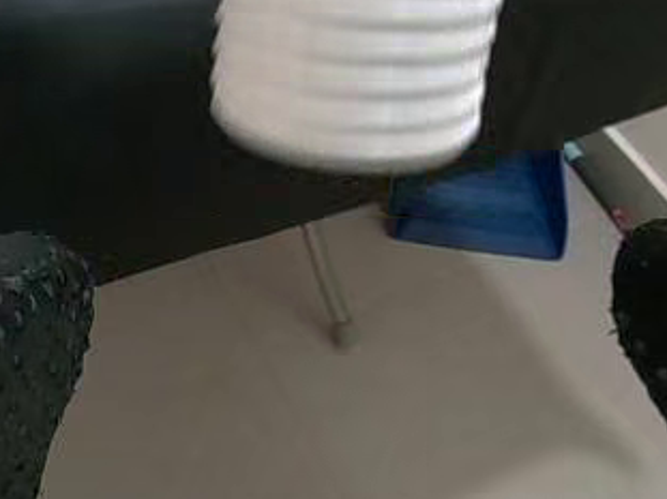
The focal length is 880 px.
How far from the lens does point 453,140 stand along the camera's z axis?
0.514 feet

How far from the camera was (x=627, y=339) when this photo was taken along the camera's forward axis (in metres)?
0.102

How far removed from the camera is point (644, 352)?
9.8 centimetres

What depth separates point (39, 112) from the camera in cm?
23.8

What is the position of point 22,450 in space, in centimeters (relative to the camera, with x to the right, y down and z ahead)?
(-2.9, 1.8, 8.0)

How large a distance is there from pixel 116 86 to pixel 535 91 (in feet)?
0.573

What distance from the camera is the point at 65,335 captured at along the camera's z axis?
0.093 metres

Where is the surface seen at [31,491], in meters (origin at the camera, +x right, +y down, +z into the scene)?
(-0.029, 0.023, 0.084)

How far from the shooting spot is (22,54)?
8.88 inches

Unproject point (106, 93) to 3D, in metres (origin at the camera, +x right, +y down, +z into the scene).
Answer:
(-0.065, -0.044, 0.243)

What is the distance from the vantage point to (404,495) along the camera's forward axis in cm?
95.6

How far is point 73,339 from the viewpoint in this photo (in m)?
0.097

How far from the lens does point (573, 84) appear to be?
35.5 centimetres
